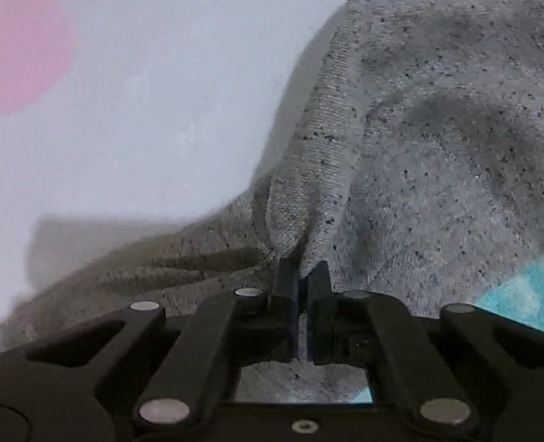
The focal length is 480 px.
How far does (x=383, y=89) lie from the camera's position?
176mm

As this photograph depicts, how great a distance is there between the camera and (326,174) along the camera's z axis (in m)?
0.17

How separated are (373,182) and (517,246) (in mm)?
61

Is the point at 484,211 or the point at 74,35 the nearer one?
the point at 484,211

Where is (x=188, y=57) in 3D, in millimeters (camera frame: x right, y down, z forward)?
(-45, -84, 236)

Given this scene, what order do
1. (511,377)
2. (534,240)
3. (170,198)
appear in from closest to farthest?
(511,377), (534,240), (170,198)

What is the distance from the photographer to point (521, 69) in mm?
165

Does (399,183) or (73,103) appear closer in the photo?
(399,183)

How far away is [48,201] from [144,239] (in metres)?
0.07

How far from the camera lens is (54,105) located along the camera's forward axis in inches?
10.19

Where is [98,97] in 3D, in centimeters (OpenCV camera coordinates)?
(-9.8, -6.7, 25.0)

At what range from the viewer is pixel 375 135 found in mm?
175

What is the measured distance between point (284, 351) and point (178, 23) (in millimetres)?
200

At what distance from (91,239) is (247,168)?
9.3cm

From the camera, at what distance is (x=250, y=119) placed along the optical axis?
222 millimetres

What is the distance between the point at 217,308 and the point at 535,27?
6.64 inches

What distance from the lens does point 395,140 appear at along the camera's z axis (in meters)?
0.17

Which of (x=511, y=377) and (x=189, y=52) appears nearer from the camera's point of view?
(x=511, y=377)

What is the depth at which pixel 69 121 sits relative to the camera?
0.25 metres

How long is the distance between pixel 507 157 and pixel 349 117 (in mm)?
63

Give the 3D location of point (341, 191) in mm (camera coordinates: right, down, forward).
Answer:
(24, -10, 165)

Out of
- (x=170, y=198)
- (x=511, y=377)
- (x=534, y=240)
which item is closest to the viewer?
(x=511, y=377)

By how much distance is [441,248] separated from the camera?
0.556 feet
